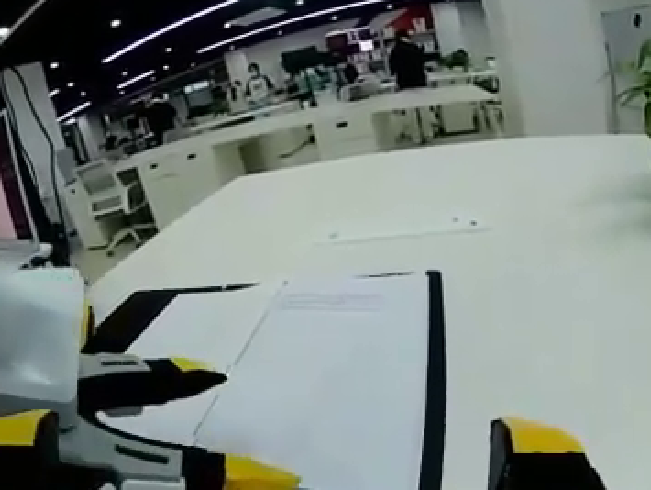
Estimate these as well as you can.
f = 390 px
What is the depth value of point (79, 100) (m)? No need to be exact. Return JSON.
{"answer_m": 4.9}
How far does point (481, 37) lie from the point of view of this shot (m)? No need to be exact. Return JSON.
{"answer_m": 5.7}
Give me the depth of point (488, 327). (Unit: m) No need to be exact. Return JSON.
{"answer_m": 0.4}
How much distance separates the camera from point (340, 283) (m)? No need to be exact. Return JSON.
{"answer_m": 0.5}
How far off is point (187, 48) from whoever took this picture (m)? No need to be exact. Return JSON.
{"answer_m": 5.4}
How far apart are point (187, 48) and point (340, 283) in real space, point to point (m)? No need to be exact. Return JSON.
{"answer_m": 6.2}
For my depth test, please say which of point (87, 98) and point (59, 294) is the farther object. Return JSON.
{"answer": "point (87, 98)"}
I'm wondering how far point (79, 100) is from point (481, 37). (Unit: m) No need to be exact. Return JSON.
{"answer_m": 6.8}
